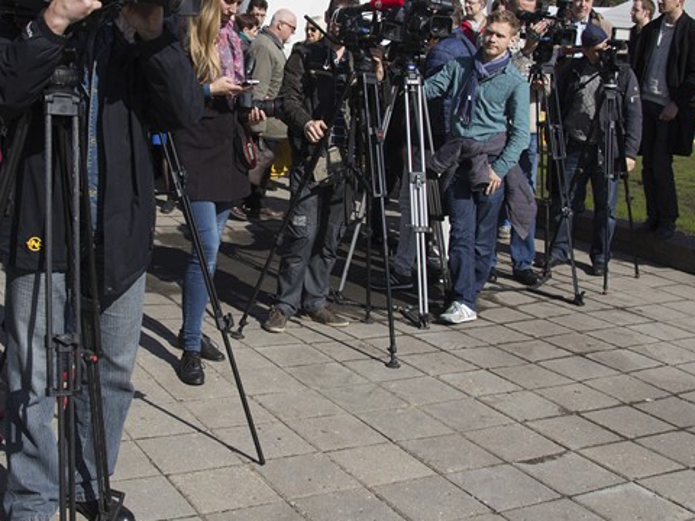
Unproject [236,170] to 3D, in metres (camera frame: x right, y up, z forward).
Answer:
(-0.59, 0.48, 5.29)

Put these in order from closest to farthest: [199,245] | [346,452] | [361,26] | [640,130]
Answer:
[199,245] < [346,452] < [361,26] < [640,130]

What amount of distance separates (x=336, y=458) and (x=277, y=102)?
239 cm

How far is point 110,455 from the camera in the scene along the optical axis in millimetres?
3473

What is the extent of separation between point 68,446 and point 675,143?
6.85 meters

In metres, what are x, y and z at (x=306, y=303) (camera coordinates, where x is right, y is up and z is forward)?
(-0.26, -0.27, 6.28)

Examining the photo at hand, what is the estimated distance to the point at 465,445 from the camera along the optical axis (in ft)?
14.7

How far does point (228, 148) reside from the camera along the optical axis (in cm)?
526

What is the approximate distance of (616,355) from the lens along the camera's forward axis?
597 cm

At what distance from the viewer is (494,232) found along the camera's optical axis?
6659mm

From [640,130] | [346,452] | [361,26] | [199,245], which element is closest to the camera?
[199,245]

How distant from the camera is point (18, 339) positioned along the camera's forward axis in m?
3.11

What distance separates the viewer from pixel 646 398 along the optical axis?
5.26 m

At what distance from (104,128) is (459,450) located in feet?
7.22

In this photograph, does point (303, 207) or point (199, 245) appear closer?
point (199, 245)

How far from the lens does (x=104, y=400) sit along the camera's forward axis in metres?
3.42

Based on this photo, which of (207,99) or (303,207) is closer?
(207,99)

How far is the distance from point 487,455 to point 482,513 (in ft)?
1.87

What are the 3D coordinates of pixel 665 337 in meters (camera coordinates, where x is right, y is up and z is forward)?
(2.06, -0.50, 6.40)

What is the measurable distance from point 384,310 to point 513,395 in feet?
5.57

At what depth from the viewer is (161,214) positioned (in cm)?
930

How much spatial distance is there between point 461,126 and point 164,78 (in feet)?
11.9
